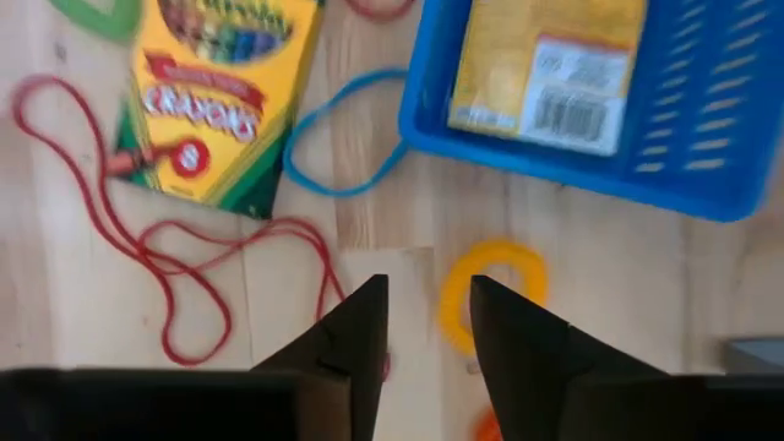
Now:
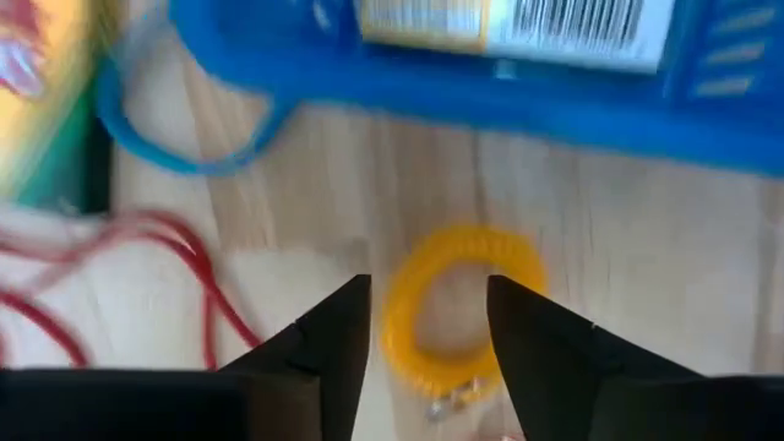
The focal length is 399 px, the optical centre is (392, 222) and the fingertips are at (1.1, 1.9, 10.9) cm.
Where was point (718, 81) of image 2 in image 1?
[646, 164]
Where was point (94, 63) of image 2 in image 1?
[286, 127]
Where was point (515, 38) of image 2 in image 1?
[535, 132]
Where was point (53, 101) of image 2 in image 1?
[256, 146]
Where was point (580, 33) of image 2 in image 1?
[570, 132]
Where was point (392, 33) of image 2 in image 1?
[465, 124]
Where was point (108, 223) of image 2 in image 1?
[268, 225]
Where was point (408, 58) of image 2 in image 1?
[475, 139]
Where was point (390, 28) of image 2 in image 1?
[464, 122]
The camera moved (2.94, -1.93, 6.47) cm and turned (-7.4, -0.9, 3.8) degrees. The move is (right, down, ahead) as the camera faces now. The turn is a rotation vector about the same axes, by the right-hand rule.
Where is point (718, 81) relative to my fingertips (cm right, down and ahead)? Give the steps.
In image 1: (646, 164)
Lens distortion: small
Without the rotation = (646, 164) rotated by (7.4, 0.9, -3.8) degrees = (657, 91)
Parallax in x = 657 - 718 = -61 px
Pixels from centre = 657 - 392 = 265 px
Depth = (focal length · move right - pixels from centre · move ahead) / parallax = (399 · 2.94 - 265 · 6.47) / (-61) = (1173.06 - 1714.55) / (-61) = -541.49 / (-61) = 8.9 cm
Right of the camera = (x - centre x) · depth / focal length = (718 - 392) · 8.9 / 399 = 7.3 cm
Down from the camera = (y - centre y) · depth / focal length = (81 - 222) · 8.9 / 399 = -3.1 cm
From the fingertips = (right, down, depth) - fingertips = (7.3, -3.1, 8.9) - (1.1, 1.9, 10.9) = (6.2, -5.0, -2.0) cm
Would closing now pinch that exact spot? no
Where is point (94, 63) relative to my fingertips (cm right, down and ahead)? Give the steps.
In image 1: (286, 127)
Lens distortion: small
Without the rotation = (286, 127) rotated by (7.4, 0.9, -3.8) degrees = (281, 79)
Parallax in x = 281 - 94 = 187 px
Pixels from centre = 281 - 392 = -111 px
Depth = (focal length · move right - pixels from centre · move ahead) / parallax = (399 · 2.94 - (-111) · 6.47) / 187 = (1173.06 - (-718.17)) / 187 = 1891.23 / 187 = 10.1 cm
Right of the camera = (x - centre x) · depth / focal length = (94 - 392) · 10.1 / 399 = -7.5 cm
Down from the camera = (y - centre y) · depth / focal length = (63 - 222) · 10.1 / 399 = -4.0 cm
From the fingertips = (right, down, depth) - fingertips = (-7.5, -4.0, 10.1) - (1.1, 1.9, 10.9) = (-8.6, -5.9, -0.8) cm
Would closing now pinch that exact spot? no
